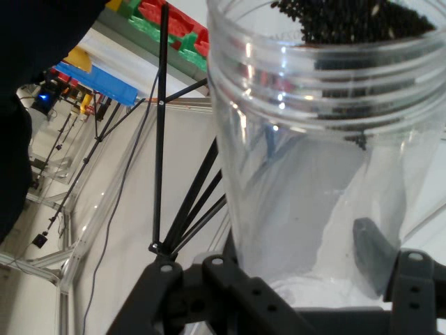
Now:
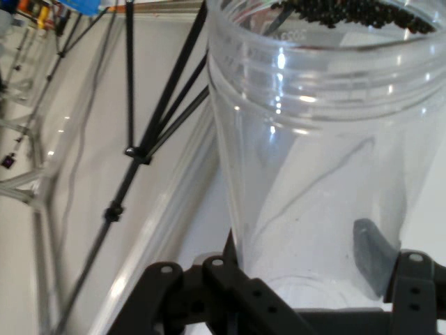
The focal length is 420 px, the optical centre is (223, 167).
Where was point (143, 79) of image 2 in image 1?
[173, 165]
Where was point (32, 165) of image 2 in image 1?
[63, 244]
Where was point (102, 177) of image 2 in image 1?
[129, 261]
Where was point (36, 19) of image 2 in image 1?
[79, 104]
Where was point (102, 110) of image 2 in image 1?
[133, 192]
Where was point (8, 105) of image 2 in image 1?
[47, 182]
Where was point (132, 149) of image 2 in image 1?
[157, 246]
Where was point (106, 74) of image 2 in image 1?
[139, 157]
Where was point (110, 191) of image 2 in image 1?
[136, 276]
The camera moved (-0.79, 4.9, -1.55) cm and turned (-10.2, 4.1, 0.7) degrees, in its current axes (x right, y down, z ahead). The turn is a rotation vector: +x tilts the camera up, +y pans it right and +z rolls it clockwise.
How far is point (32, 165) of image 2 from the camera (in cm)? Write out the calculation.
Same point in image 1: (63, 244)
Lens distortion: small
Without the rotation = (63, 244) rotated by (10.2, -4.1, -0.7) degrees = (31, 172)
Disparity in y = 172 − 165 = 7 px, too small to triangulate
Depth ≈ 408.5 cm
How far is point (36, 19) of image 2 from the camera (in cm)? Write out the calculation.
Same point in image 1: (79, 104)
Lens distortion: small
Without the rotation = (79, 104) rotated by (10.2, -4.1, -0.7) degrees = (36, 24)
Disparity in y = 24 − 19 = 5 px, too small to triangulate
Depth ≈ 378.2 cm
